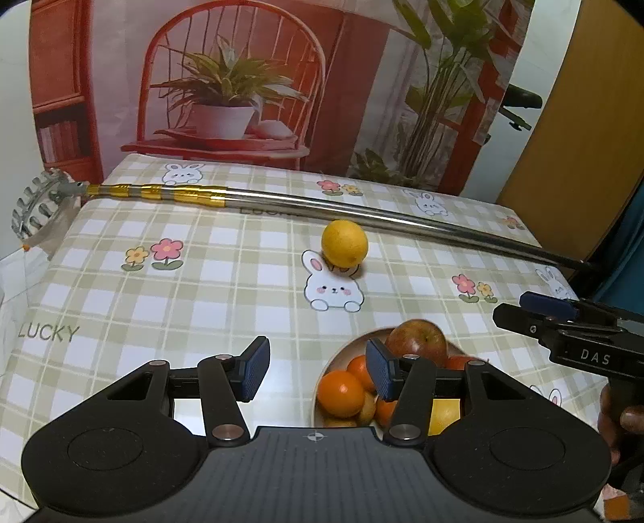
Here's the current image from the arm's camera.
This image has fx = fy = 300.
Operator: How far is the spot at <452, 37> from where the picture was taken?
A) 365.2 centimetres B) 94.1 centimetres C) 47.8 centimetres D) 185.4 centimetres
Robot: C
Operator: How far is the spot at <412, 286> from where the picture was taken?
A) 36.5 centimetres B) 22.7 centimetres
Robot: A
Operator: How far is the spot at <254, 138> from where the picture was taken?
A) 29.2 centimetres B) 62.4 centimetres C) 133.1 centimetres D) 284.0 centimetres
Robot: B
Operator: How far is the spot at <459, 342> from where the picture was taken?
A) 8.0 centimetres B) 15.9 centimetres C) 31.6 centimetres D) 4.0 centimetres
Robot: C
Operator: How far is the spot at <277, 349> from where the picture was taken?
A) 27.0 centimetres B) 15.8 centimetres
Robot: A
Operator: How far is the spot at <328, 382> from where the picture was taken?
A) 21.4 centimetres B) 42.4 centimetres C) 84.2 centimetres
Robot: A
